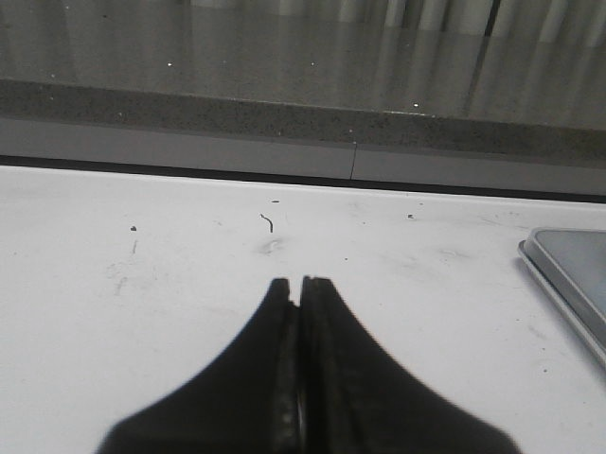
### How far does the camera sit from the surface at x=130, y=66?
A) 0.88 m
B) 0.35 m
C) 0.56 m
C

### At what distance from the camera does the surface at x=590, y=287 appear?
A) 0.58 m
B) 0.94 m
C) 0.36 m
C

### Quick sanity check: the surface at x=101, y=365 more than 0.5 m out from the camera?
A) Yes
B) No
B

### How far does the surface at x=564, y=411 lie from the point of view of this shot?
A) 0.17 m
B) 0.30 m
B

### Estimate depth: the surface at x=561, y=358.
A) 0.21 m
B) 0.13 m
C) 0.34 m
C

### I want to know how far the surface at x=92, y=358 is from the camera.
A) 0.96 m
B) 0.30 m
C) 0.54 m
D) 0.17 m
B

### Using depth, how far is the surface at x=561, y=358 from the surface at x=92, y=358?
A) 1.25 m
B) 0.64 m
C) 0.33 m
C

